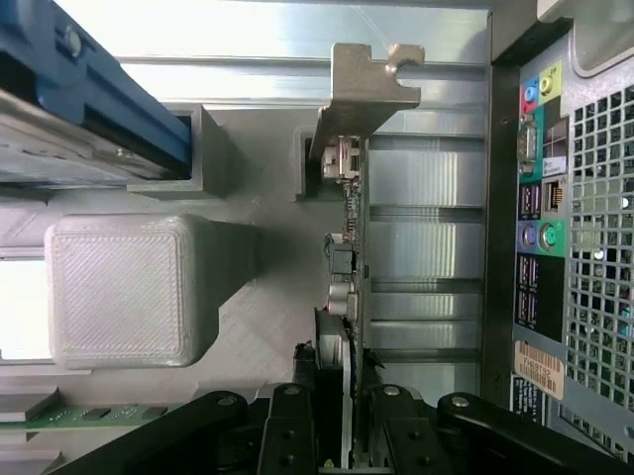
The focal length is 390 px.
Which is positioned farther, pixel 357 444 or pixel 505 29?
pixel 505 29

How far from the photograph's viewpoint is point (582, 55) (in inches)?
6.11

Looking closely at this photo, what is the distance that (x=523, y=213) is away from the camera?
0.637 feet

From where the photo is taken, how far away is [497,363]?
20.3 centimetres

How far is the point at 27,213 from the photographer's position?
7.96 inches

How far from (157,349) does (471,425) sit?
0.073 meters

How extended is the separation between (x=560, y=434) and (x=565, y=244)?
0.336ft

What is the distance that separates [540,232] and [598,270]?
3.9 cm

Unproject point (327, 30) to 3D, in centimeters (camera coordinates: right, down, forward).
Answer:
(0.6, -11.6, 21.2)

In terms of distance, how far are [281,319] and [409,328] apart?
0.234ft

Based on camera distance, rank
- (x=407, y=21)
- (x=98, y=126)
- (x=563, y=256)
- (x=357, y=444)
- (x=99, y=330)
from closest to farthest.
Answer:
(x=99, y=330) → (x=98, y=126) → (x=357, y=444) → (x=563, y=256) → (x=407, y=21)

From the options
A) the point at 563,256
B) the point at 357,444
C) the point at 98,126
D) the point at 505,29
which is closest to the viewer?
the point at 98,126

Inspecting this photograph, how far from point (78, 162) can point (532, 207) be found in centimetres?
19.5

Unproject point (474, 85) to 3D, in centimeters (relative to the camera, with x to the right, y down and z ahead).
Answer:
(8.7, -8.7, 21.4)

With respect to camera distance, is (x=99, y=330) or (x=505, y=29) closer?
(x=99, y=330)

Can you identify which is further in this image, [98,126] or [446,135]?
[446,135]

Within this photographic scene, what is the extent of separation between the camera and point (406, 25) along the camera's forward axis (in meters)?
0.212

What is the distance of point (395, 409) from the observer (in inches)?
3.82

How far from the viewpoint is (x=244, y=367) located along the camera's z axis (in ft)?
0.683

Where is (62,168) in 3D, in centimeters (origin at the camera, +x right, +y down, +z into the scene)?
(-9.7, -2.8, 14.8)

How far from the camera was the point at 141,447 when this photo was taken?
80 millimetres

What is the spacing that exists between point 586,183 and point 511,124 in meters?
0.060

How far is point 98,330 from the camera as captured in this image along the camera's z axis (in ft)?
0.224
